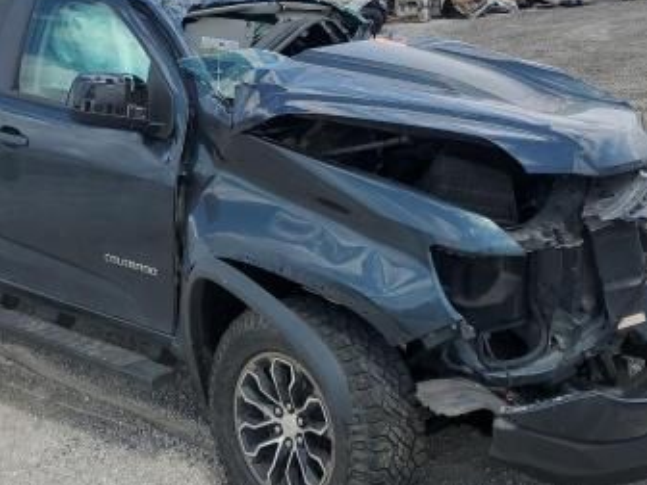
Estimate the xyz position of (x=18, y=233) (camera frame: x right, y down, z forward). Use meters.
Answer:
(-1.28, -0.04, 4.29)

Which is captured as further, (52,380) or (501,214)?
(52,380)

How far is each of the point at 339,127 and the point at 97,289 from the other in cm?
120

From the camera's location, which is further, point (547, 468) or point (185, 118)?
point (185, 118)

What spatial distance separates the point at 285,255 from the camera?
3.36 meters

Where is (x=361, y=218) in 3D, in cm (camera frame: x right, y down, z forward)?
(11, -7, 326)

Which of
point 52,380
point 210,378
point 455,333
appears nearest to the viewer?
point 455,333

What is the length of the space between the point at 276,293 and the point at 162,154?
676 mm

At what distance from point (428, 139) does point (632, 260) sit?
769 mm

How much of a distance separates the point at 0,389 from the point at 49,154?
1406mm

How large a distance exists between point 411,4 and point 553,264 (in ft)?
79.9

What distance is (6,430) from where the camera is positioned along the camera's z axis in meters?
4.46

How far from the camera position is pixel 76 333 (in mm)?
4302

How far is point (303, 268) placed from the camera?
3.32 m

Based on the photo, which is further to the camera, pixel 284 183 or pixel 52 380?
pixel 52 380

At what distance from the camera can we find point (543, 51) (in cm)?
1831

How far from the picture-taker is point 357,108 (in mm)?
3415

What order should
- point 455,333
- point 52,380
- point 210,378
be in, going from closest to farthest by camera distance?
point 455,333
point 210,378
point 52,380

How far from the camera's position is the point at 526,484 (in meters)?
3.96

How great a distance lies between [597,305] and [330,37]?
2.04m

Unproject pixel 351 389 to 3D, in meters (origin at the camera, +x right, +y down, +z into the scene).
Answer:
(0.08, 0.45, 3.22)

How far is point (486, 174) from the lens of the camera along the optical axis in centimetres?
347

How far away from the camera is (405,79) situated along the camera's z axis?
3763mm
